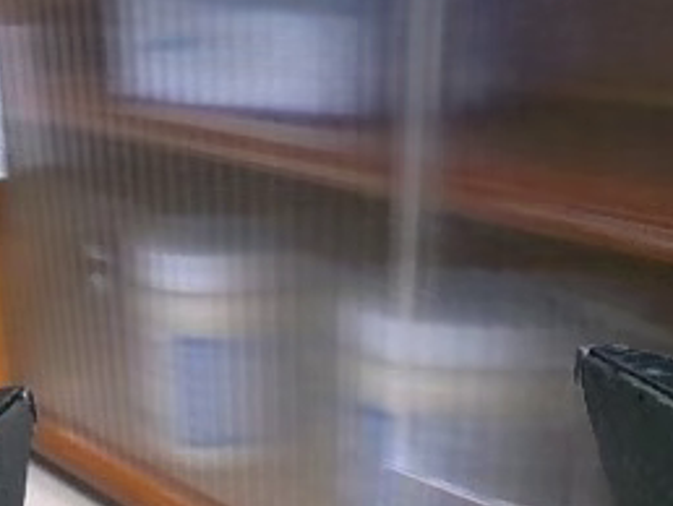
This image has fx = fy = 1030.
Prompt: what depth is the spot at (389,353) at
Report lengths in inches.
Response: 11.4 in

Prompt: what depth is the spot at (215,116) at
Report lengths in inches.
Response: 12.5 in

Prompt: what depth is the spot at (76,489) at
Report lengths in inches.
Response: 16.5 in

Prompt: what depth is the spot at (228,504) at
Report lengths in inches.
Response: 13.6 in

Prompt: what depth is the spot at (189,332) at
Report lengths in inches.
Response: 13.6 in

